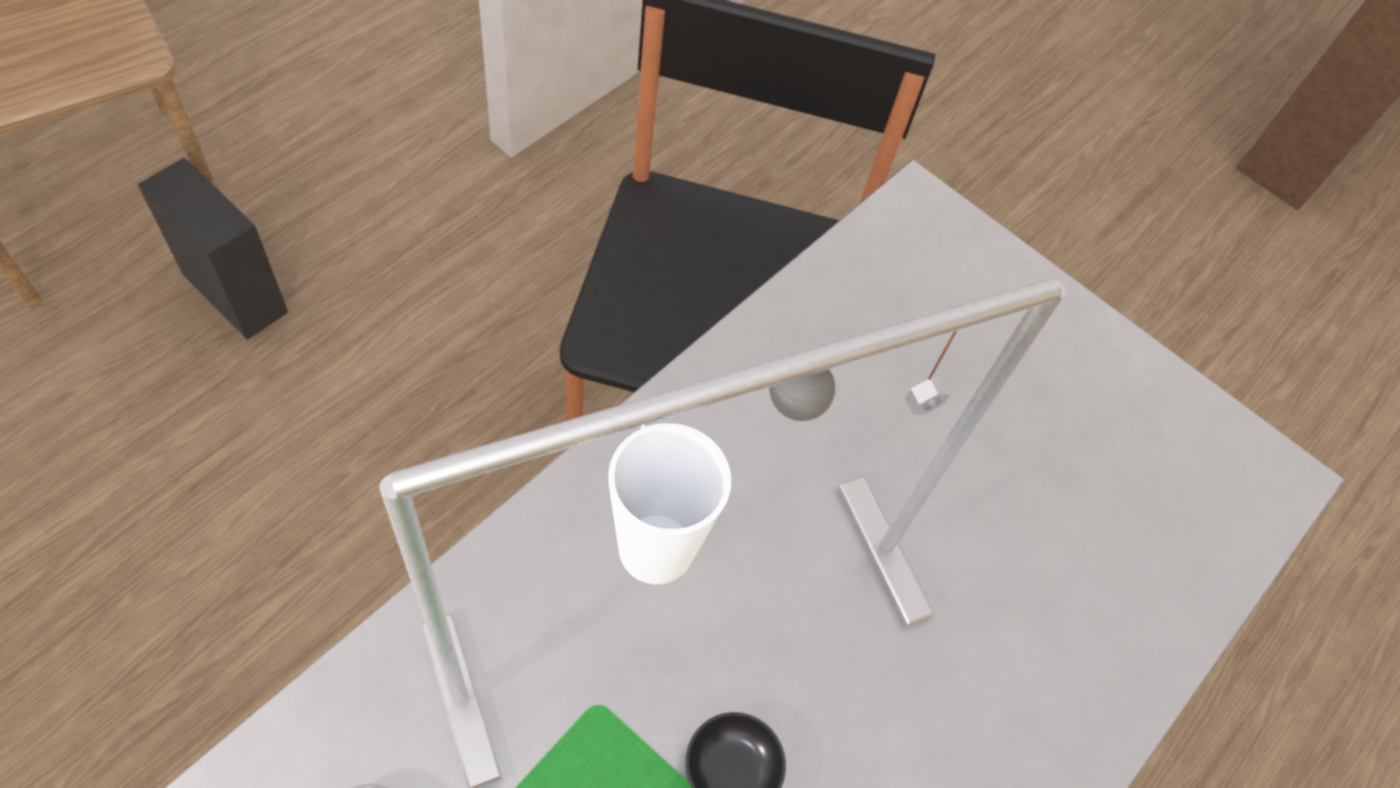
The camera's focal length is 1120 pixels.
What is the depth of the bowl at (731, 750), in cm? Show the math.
Physical size ≈ 8.7 cm
Opposite edges: (687, 750), (783, 750)
Apparent size = 783 - 687 = 96 px
Distance = focal length * physical size / apparent size = 1120 * 8.7 / 96 = 101.5 cm
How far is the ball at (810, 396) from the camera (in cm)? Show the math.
Physical size ≈ 3.9 cm
Opposite edges: (776, 407), (834, 390)
Apparent size = sqrt((834 - 776)^2 + (407 - 390)^2) = 60 px
Distance = focal length * physical size / apparent size = 1120 * 3.9 / 60 = 72.8 cm
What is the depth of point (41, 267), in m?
2.224
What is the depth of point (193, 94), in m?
2.482
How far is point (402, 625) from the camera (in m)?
1.056
